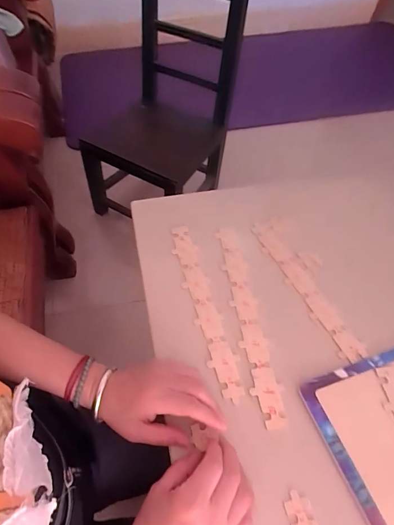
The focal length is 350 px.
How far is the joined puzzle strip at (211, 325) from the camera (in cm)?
44.2
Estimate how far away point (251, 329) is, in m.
0.43
